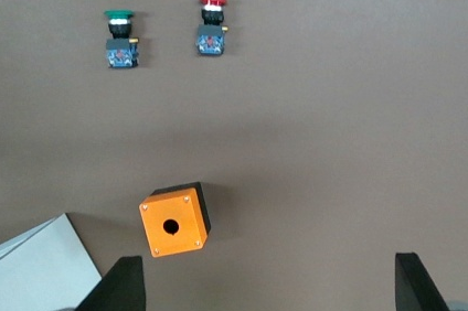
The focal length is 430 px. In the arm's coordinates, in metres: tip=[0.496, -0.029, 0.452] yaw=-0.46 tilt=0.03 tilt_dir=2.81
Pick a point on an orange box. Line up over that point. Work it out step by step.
Orange box: at (174, 212)
Spot straight below the gripper: (296, 109)
Gap right in the image ~ -0.164 m
Gap up in the image ~ -0.130 m
Image right, in the arm's axes = (cos(yaw), sin(yaw)) = (cos(-0.46), sin(-0.46)) = (0.896, -0.444)
Image up, in the arm's axes = (-sin(yaw), cos(yaw)) = (0.444, 0.896)
Move = gap right * image right + gap up * image up = -0.164 * (0.896, -0.444) + (-0.130) * (0.444, 0.896) = (-0.205, -0.044) m
Goal = tip + move = (0.496, -0.029) + (-0.205, -0.044) = (0.291, -0.073) m
Length of the move = sqrt((-0.205)**2 + (-0.044)**2) = 0.210 m
Lined up before the move (within 0.02 m)? 0.210 >= 0.02, so no
